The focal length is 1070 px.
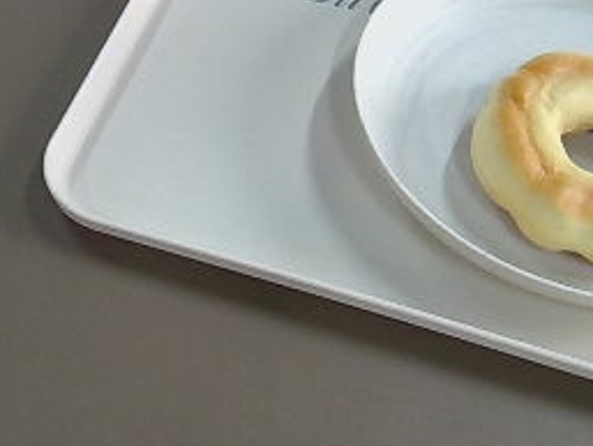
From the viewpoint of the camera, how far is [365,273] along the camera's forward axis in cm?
43.2

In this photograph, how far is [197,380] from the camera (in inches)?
15.75

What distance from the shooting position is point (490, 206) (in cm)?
45.1

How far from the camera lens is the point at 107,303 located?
41.5 cm

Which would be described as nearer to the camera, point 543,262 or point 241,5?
point 543,262

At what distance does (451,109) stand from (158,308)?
0.531 feet

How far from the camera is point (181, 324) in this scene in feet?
1.355

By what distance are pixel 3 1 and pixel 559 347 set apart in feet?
0.985

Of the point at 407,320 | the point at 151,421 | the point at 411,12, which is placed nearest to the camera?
the point at 151,421

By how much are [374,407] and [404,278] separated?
0.186 ft

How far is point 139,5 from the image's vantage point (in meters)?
0.502

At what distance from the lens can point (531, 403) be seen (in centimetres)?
40.8

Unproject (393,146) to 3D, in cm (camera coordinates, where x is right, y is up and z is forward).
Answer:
(4.1, 3.3, 46.5)

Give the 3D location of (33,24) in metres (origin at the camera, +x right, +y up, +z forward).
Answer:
(-0.127, 0.096, 0.503)

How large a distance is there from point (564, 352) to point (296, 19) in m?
0.200

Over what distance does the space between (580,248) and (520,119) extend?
0.057m

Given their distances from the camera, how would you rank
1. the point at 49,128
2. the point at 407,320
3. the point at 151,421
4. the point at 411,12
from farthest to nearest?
the point at 411,12 → the point at 49,128 → the point at 407,320 → the point at 151,421

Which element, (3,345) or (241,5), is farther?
(241,5)

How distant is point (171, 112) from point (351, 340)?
134 millimetres

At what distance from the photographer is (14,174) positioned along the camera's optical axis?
0.448 metres

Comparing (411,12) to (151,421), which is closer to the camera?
(151,421)

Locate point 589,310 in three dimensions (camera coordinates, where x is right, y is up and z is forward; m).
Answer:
(0.110, -0.033, 0.429)

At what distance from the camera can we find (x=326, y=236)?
1.446ft
